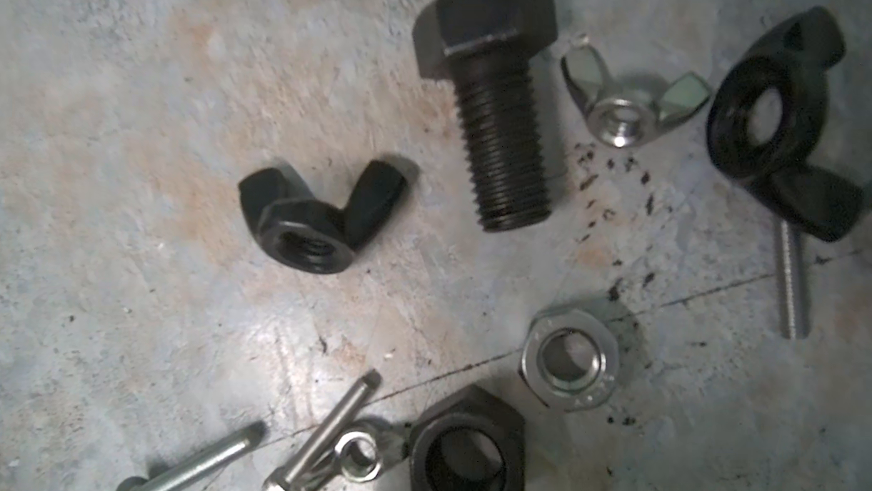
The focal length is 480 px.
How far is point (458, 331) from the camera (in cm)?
10.9
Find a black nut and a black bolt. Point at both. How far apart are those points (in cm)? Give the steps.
Black nut: at (468, 471), depth ≈ 10.8 cm
Black bolt: at (486, 24), depth ≈ 8.5 cm
Gap in the image plane ≈ 8.1 cm
Depth gap = 10.8 − 8.5 = 2.3 cm
Distance = √(gap in the image plane² + depth gap²) = √(8.1² + 2.3²) = 8.4 cm
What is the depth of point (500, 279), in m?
0.106
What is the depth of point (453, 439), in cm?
10.7
